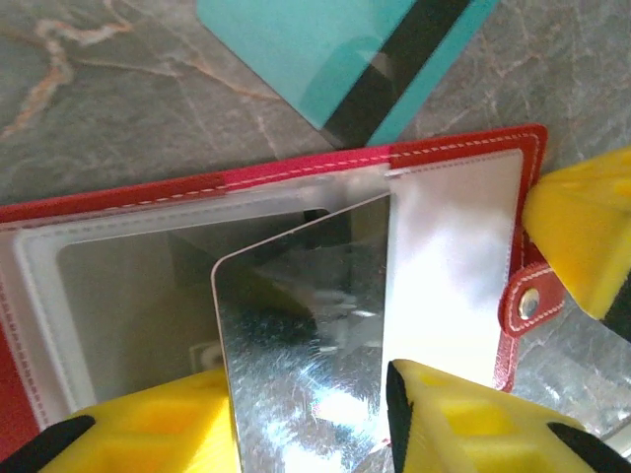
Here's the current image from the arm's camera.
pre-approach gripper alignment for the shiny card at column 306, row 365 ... 0.1 in left, 0.4 in up
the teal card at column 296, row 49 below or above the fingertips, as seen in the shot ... Above
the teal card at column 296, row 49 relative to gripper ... 0.2 in left, 2.8 in up, 0.8 in forward
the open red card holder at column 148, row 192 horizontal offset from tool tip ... 1.3 in left
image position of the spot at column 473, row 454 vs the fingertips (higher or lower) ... Lower
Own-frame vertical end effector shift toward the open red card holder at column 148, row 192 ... Up
